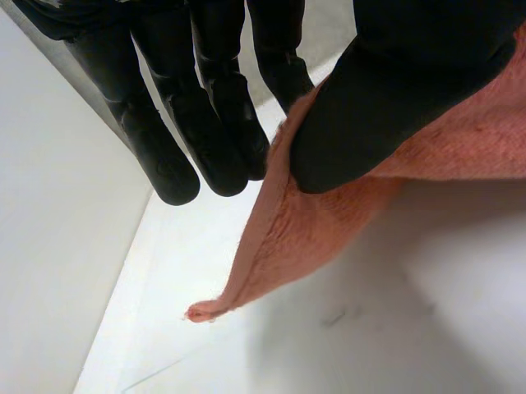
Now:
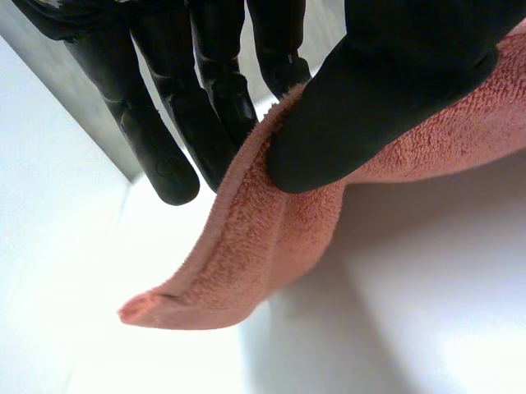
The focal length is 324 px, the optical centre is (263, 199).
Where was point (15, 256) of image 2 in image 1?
[19, 252]
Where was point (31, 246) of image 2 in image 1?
[39, 242]
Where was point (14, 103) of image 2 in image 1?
[33, 96]
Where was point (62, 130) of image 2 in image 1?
[84, 125]
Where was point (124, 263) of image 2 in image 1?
[141, 262]
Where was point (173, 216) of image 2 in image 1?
[195, 210]
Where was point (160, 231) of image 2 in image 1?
[180, 226]
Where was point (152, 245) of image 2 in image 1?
[171, 241]
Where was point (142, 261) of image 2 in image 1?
[159, 259]
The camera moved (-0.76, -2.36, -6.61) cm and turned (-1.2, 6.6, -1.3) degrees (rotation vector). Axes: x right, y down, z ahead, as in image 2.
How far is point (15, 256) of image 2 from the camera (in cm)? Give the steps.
Same point in image 1: (19, 252)
Lens distortion: small
With the camera's turn undone = (19, 252) rotated by (1.2, -6.6, 1.3) degrees = (-46, 244)
Disparity in x = -46 - 15 = -61 px
Pixels from centre = -46 - 263 = -309 px
Depth = (focal length * move right - pixels from centre * move ahead) / disparity = (324 * (-0.76) - (-309) * (-6.61)) / (-61) = (-246.24 - 2042.49) / (-61) = -2288.73 / (-61) = 37.5 cm
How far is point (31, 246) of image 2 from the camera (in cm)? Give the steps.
Same point in image 1: (39, 242)
Lens distortion: small
With the camera's turn undone = (39, 242) rotated by (1.2, -6.6, 1.3) degrees = (-21, 233)
Disparity in x = -21 - 31 = -52 px
Pixels from centre = -21 - 263 = -284 px
Depth = (focal length * move right - pixels from centre * move ahead) / disparity = (324 * (-0.76) - (-284) * (-6.61)) / (-52) = (-246.24 - 1877.24) / (-52) = -2123.48 / (-52) = 40.8 cm
